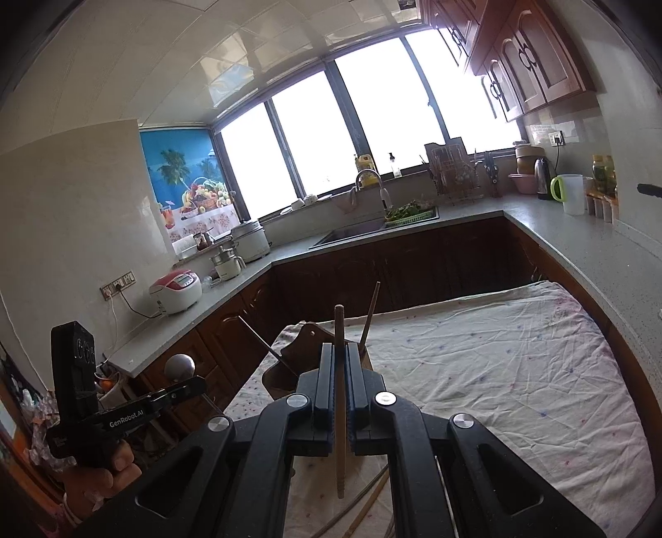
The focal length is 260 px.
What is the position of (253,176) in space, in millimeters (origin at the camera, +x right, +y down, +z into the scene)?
(-808, -1042, 2236)

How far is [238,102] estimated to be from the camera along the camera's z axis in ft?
6.113

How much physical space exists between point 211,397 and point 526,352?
126.3 centimetres

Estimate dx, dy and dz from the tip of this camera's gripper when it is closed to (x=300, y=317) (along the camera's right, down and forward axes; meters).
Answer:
(-0.254, 0.197, 1.630)

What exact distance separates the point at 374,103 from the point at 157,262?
1972 millimetres

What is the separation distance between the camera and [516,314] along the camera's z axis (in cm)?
45.0

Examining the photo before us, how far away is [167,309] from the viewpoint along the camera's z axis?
1.218m

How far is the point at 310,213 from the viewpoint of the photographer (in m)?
1.999

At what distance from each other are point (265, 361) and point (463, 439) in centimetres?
64.9

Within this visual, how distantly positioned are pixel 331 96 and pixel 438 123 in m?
0.893

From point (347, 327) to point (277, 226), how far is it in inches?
67.50

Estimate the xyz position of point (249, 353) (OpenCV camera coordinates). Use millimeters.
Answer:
(-492, 394, 1353)

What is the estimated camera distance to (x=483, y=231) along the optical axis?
3.621 feet

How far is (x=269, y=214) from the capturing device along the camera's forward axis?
2.295 meters

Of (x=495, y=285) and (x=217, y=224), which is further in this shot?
(x=217, y=224)

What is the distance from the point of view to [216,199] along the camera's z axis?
2.097 m

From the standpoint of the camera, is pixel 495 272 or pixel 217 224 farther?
pixel 217 224

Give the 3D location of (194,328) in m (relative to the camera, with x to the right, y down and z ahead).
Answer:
(-0.672, 0.209, 1.060)

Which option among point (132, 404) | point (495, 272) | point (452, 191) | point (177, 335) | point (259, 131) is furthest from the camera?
point (259, 131)

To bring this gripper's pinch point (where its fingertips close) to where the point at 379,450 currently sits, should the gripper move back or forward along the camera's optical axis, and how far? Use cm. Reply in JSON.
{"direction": "back", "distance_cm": 6.3}

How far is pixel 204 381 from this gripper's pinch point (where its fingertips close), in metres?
0.167

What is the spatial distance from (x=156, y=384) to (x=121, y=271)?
0.813 m

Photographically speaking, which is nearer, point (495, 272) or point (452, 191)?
point (495, 272)

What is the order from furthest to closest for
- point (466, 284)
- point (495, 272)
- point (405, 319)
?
point (466, 284) → point (495, 272) → point (405, 319)

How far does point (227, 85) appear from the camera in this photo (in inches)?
58.51

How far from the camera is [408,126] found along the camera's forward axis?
1608mm

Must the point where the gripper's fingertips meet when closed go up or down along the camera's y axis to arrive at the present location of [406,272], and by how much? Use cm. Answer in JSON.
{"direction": "up", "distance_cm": 10.2}
